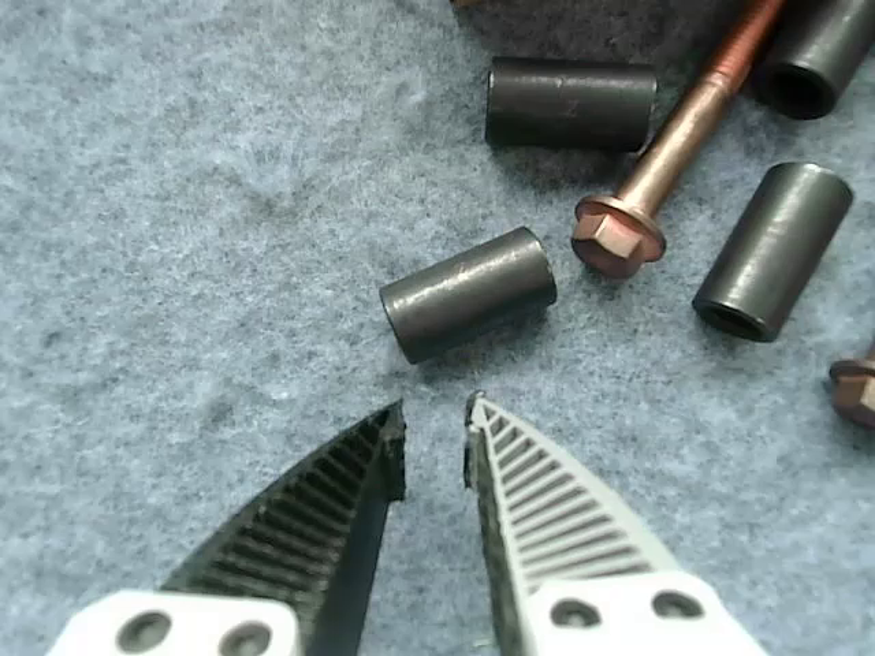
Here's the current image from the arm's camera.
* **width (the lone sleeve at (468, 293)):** 1.7 centimetres
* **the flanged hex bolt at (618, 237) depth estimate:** 12.4 centimetres
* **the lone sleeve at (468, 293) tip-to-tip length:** 3.4 centimetres
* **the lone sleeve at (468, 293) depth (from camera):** 12.5 centimetres
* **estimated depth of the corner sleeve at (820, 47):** 12.6 centimetres
